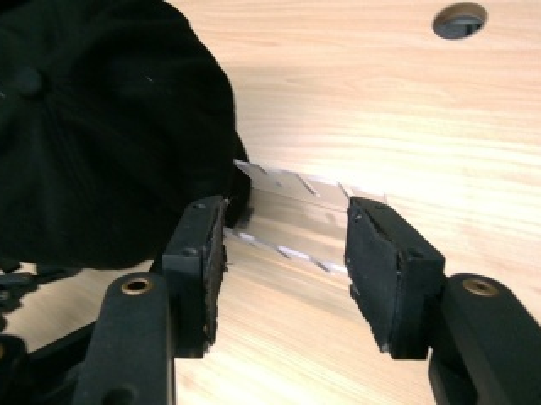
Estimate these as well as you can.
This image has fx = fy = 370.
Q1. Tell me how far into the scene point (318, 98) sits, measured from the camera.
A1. 41.8 cm

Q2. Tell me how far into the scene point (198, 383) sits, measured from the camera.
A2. 35.1 cm

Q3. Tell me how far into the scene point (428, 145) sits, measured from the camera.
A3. 35.1 cm

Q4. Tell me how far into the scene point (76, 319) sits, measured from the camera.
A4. 43.2 cm

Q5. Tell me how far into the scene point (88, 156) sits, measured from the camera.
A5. 21.5 cm

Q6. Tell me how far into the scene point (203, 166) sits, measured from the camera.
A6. 26.9 cm

